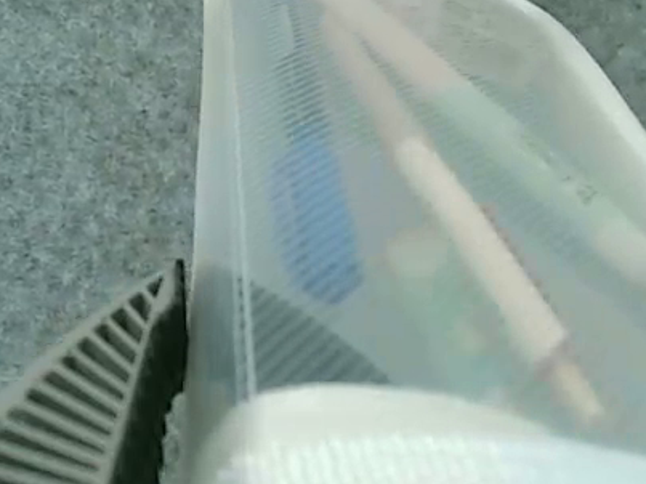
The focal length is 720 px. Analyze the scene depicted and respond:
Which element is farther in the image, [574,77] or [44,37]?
[574,77]

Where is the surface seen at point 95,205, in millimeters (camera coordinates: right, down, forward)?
(-71, -11, 222)

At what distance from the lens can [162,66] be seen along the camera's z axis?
22.3cm

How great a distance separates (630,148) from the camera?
0.256m

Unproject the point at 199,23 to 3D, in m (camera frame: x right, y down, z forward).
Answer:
(-0.039, -0.070, 0.225)

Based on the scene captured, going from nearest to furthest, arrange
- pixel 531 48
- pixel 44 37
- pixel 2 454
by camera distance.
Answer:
1. pixel 2 454
2. pixel 44 37
3. pixel 531 48

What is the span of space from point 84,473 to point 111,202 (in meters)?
0.149

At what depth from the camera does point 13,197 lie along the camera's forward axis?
217mm

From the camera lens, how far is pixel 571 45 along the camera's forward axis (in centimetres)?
25.0

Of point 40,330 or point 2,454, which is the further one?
point 40,330

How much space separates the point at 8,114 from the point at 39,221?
34 mm

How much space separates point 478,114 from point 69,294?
0.479 ft

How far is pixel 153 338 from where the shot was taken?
0.117m

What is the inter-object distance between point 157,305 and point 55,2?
0.134m

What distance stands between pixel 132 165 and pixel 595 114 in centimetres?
15.7

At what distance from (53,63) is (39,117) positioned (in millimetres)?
17

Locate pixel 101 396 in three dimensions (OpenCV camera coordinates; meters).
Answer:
(-0.030, 0.021, 0.098)

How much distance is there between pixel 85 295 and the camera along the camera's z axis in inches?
8.82

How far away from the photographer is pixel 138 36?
8.71 inches

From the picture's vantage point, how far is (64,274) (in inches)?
8.75

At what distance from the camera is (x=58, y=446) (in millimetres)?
88

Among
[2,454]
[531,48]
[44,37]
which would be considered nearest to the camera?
[2,454]

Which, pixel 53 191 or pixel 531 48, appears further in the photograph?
pixel 531 48
